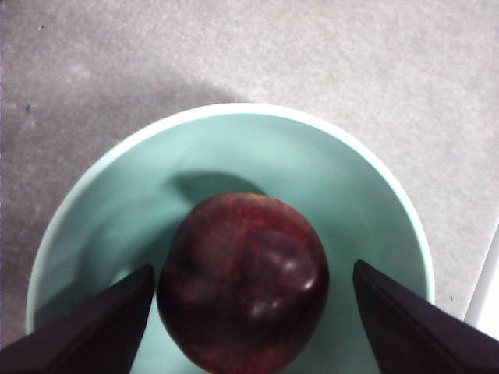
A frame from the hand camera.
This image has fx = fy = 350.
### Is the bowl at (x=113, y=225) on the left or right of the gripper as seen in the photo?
From what I can see, left.

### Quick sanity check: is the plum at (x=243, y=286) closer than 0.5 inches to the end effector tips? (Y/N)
N

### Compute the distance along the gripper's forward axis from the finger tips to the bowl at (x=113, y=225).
Something like 0.6 centimetres.

